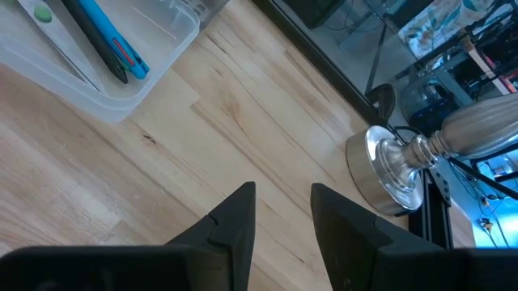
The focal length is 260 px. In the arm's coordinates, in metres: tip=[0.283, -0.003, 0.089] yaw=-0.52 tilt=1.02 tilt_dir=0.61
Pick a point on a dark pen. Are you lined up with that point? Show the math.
Dark pen: at (85, 19)
Spot straight below the gripper: (185, 236)
Error right in the image ≈ -0.109 m
Error up in the image ≈ 0.151 m
Image right, in the arm's axes = (cos(yaw), sin(yaw)) = (cos(-0.52), sin(-0.52)) = (0.868, -0.497)
Image up, in the arm's axes = (-sin(yaw), cos(yaw)) = (0.497, 0.868)
Move = error right × image right + error up × image up = -0.109 × (0.868, -0.497) + 0.151 × (0.497, 0.868) = (-0.020, 0.185) m
Goal = tip + move = (0.283, -0.003) + (-0.020, 0.185) = (0.263, 0.182) m
Distance to move = √((-0.020)² + 0.185²) = 0.186 m
Lined up (within 0.02 m)? 0.186 ≥ 0.02, so no
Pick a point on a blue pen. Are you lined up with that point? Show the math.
Blue pen: at (126, 53)
Spot straight below the gripper: (185, 236)
Error right in the image ≈ -0.074 m
Error up in the image ≈ 0.129 m
Image right, in the arm's axes = (cos(yaw), sin(yaw)) = (cos(-0.52), sin(-0.52)) = (0.868, -0.497)
Image up, in the arm's axes = (-sin(yaw), cos(yaw)) = (0.497, 0.868)
Move = error right × image right + error up × image up = -0.074 × (0.868, -0.497) + 0.129 × (0.497, 0.868) = (0.000, 0.149) m
Goal = tip + move = (0.283, -0.003) + (0.000, 0.149) = (0.283, 0.146) m
Distance to move = √(0.000² + 0.149²) = 0.149 m
Lined up (within 0.02 m)? 0.149 ≥ 0.02, so no
